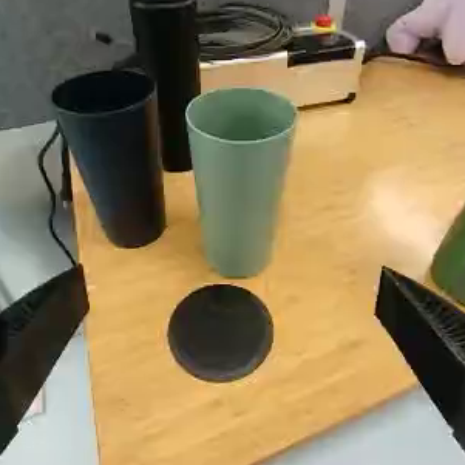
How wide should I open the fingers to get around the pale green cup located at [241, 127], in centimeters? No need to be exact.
7 centimeters
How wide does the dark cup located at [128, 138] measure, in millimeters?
72 millimeters
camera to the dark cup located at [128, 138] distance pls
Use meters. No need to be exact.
0.31 meters
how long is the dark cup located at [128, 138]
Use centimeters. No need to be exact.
18 centimeters
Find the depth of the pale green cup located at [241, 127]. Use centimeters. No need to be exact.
34 centimeters
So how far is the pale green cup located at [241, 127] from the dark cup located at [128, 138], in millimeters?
102 millimeters
